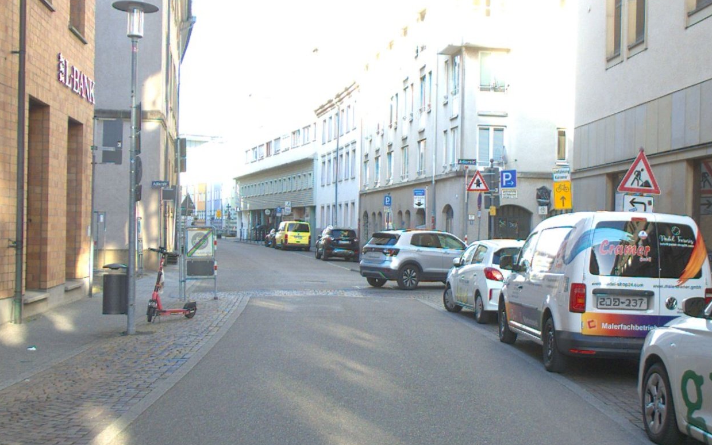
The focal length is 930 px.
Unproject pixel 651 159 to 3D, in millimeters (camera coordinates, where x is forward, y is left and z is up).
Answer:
(16336, -5251, 1068)

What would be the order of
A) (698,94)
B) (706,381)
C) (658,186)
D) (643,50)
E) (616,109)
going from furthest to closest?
(616,109), (643,50), (658,186), (698,94), (706,381)

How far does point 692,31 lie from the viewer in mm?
15528

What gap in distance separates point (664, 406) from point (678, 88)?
10.4 m

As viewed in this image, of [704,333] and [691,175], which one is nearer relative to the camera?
[704,333]

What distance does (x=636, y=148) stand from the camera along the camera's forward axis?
18108mm

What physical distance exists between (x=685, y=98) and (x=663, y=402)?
10003mm

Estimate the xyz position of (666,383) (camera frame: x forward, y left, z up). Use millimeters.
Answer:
(7109, -2407, -1191)

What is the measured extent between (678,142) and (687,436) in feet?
33.4

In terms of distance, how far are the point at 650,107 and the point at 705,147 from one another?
2.65 metres

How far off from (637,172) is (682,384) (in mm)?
10250

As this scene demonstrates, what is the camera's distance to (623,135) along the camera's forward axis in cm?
1894

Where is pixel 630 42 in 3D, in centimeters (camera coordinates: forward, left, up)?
(1850, -551, 344)

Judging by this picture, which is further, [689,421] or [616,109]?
[616,109]

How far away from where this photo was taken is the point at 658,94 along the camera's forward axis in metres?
17.0

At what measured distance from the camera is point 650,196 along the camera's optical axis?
16340mm

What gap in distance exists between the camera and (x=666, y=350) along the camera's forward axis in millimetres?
6970

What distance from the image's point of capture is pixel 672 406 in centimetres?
695

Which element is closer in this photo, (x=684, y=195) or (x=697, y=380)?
(x=697, y=380)

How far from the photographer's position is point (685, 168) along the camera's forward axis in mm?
15852

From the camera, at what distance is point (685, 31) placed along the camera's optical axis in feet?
52.0

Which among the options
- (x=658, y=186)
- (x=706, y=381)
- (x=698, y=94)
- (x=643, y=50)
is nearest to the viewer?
(x=706, y=381)

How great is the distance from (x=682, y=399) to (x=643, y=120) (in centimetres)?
1206
